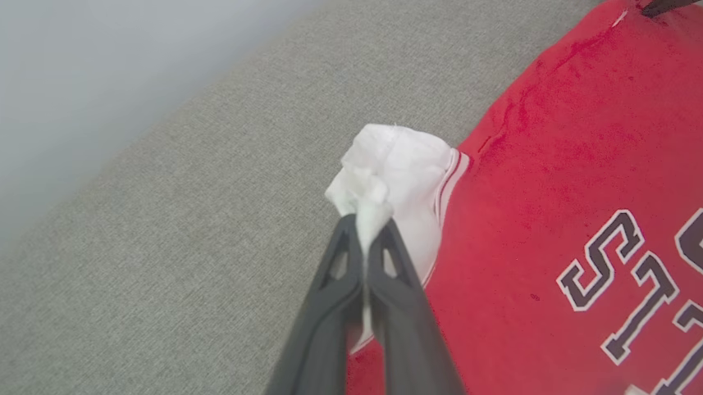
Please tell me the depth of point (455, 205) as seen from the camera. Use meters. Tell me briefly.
The depth of point (455, 205) is 0.252 m.
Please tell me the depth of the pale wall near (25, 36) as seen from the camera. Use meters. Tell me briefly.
The depth of the pale wall near (25, 36) is 0.364 m.
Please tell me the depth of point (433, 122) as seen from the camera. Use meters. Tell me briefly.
The depth of point (433, 122) is 0.287 m.
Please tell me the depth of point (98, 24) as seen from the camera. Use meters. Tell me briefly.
The depth of point (98, 24) is 0.401 m.
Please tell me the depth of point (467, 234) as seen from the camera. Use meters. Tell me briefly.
The depth of point (467, 234) is 0.242 m.
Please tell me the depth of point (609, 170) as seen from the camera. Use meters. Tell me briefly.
The depth of point (609, 170) is 0.251 m.
